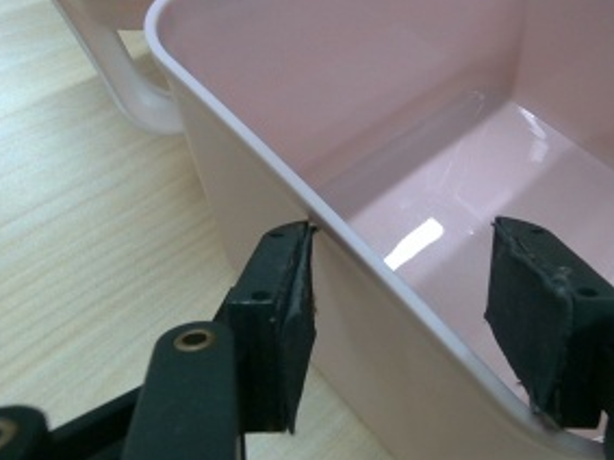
Along the camera's viewing axis, the surface at (55, 139) is 10.9in out.
The surface at (580, 187) lies at roughly 9.8in from the camera.
The depth of the surface at (320, 454) exceeds that of the surface at (341, 265) by 3.6in.
Between the surface at (157, 213) and the surface at (348, 374), the distance is 5.4in.
As far as I can tell, the surface at (348, 374) is 6.3in from the camera.
As far as I can tell, the surface at (33, 113) is 11.3in from the camera.
Measured from the camera, the surface at (157, 213) is 9.8in away.
